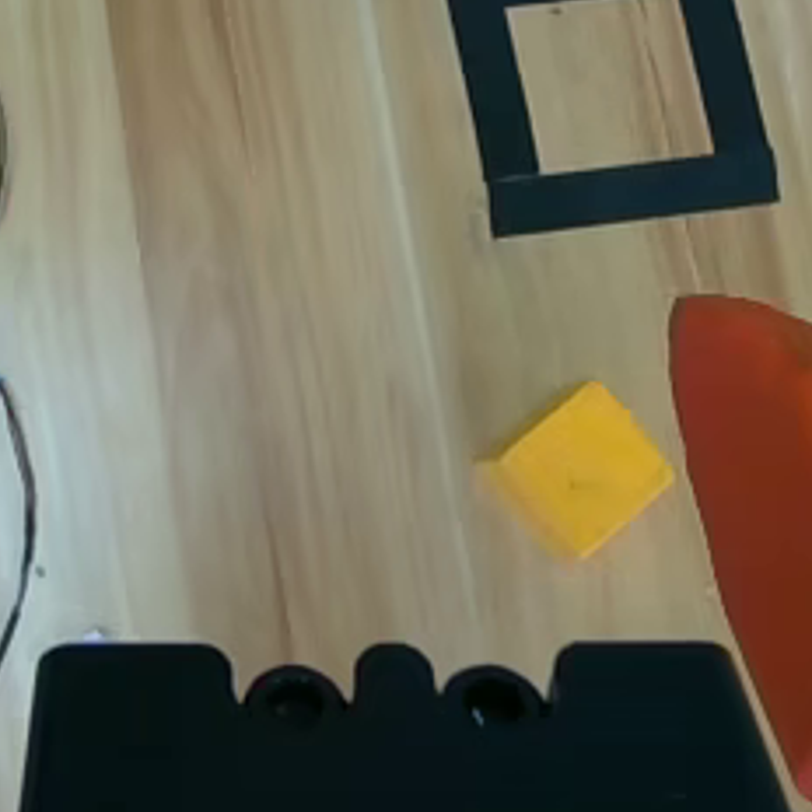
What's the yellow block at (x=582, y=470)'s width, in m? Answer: 0.045 m.
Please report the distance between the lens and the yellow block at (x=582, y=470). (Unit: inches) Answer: 16.3 in.
